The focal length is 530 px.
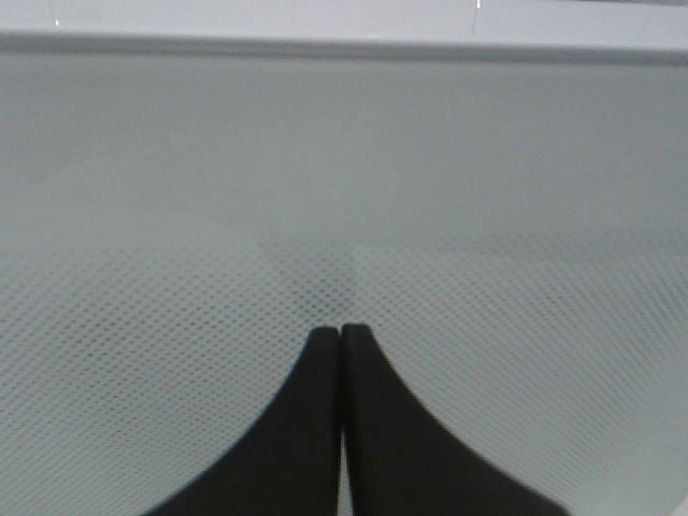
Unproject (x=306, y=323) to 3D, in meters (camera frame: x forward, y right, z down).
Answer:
(0.198, -0.013, 0.033)

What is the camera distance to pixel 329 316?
0.652 ft

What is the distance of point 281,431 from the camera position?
0.255ft

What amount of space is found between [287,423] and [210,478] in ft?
0.053

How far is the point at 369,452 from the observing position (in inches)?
2.81

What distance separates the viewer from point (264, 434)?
7.7cm

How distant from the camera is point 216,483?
65 mm

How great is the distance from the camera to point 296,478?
6.5cm

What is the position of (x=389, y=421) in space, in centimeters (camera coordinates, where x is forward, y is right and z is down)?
(7.9, 0.7, 2.8)

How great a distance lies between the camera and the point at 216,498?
0.062 meters

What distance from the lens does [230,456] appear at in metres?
0.072

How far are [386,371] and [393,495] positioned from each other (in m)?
0.035

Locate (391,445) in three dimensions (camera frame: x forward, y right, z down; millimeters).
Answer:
(73, 7, 29)

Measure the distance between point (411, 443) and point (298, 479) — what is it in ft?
0.056

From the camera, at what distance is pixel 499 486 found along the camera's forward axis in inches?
2.43
